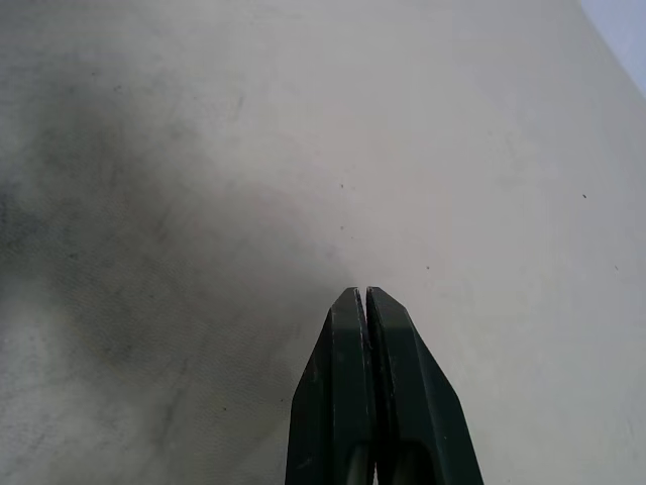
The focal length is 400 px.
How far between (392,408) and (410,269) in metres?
0.090

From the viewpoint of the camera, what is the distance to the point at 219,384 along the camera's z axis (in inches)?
4.10

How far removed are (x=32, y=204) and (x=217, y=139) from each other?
0.057 metres

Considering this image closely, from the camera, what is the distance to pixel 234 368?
107 mm

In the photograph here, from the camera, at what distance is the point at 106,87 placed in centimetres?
12.4

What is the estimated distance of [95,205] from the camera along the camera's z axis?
0.110 metres

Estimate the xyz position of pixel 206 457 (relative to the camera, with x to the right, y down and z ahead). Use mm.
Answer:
(-27, 52, 96)

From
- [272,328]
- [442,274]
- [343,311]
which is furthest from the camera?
[442,274]

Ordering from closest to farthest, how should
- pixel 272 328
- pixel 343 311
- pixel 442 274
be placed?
pixel 343 311
pixel 272 328
pixel 442 274

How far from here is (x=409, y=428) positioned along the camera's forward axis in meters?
0.061

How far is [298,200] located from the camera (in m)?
0.139

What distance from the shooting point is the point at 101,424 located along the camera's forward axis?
0.092 m

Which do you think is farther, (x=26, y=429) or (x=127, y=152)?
(x=127, y=152)

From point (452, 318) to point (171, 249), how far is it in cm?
10.3

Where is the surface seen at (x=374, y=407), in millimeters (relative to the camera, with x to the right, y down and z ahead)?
(10, 28, 67)

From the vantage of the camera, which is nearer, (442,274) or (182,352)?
(182,352)

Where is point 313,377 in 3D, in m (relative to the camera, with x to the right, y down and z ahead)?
(-0.001, 0.024, 0.072)

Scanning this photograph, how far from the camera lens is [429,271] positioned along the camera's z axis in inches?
6.09

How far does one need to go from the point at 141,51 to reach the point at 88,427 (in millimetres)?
117

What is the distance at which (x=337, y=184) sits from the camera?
15.1 cm

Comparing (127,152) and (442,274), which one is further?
(442,274)

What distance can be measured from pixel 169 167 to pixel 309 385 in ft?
0.274
